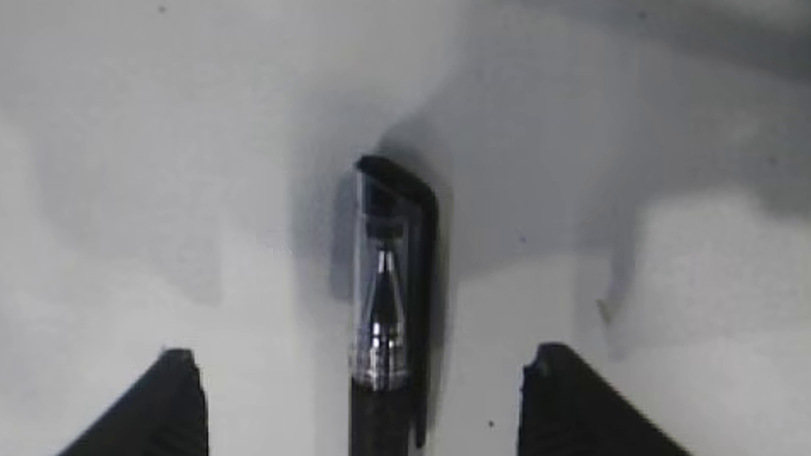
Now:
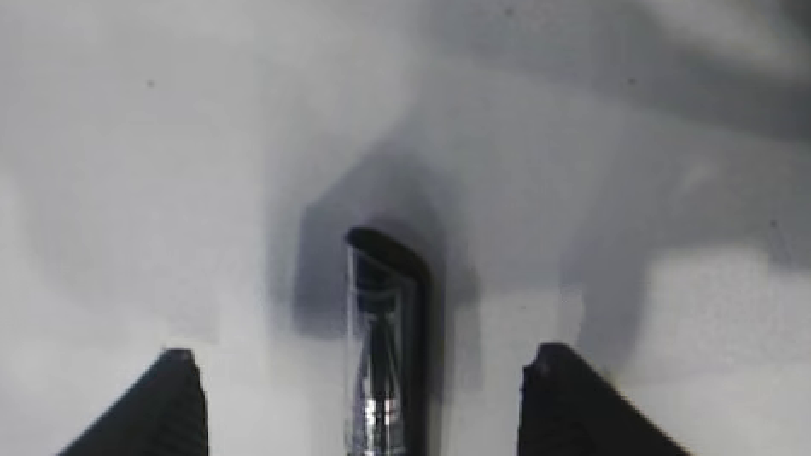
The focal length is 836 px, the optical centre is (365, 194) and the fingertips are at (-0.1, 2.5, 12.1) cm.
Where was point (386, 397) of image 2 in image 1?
[391, 321]
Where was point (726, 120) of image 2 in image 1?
[731, 59]
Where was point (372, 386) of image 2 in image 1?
[377, 310]
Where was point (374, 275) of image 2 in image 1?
[383, 202]
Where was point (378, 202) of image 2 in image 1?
[388, 131]
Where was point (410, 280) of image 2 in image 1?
[418, 209]
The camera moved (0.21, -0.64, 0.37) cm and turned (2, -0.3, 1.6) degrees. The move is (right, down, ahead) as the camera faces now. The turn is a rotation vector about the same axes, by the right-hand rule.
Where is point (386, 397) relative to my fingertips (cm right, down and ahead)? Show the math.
Same point in image 1: (391, 321)
Lens distortion: small
Without the rotation = (391, 321) rotated by (-2, 0.3, -1.6) degrees = (400, 350)
Shift in y = 350 - 397 = -47 px
Pixels from centre = 350 - 194 = 156 px
Depth = (focal length * move down - pixels from centre * move ahead) / shift = (836 * (-0.64) - 156 * 0.37) / (-47) = (-535.04 - 57.72) / (-47) = -592.76 / (-47) = 12.6 cm
Right of the camera = (x - centre x) * depth / focal length = (386 - 365) * 12.6 / 836 = 0.3 cm
Down from the camera = (y - centre y) * depth / focal length = (397 - 194) * 12.6 / 836 = 3.1 cm
Offset = (right, down, depth) - fingertips = (0.3, 3.1, 12.6) - (-0.1, 2.5, 12.1) = (0.4, 0.6, 0.5) cm
Between the fingers? yes
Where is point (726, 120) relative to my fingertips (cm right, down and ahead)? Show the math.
Same point in image 1: (731, 59)
Lens distortion: small
Without the rotation = (731, 59) rotated by (-2, 0.3, -1.6) degrees = (731, 78)
Shift in y = 78 - 120 = -42 px
Pixels from centre = 78 - 194 = -116 px
Depth = (focal length * move down - pixels from centre * move ahead) / shift = (836 * (-0.64) - (-116) * 0.37) / (-42) = (-535.04 - (-42.92)) / (-42) = -492.12 / (-42) = 11.7 cm
Right of the camera = (x - centre x) * depth / focal length = (726 - 365) * 11.7 / 836 = 5.1 cm
Down from the camera = (y - centre y) * depth / focal length = (120 - 194) * 11.7 / 836 = -1.0 cm
Offset = (right, down, depth) - fingertips = (5.1, -1.0, 11.7) - (-0.1, 2.5, 12.1) = (5.2, -3.5, -0.4) cm
Between the fingers? no
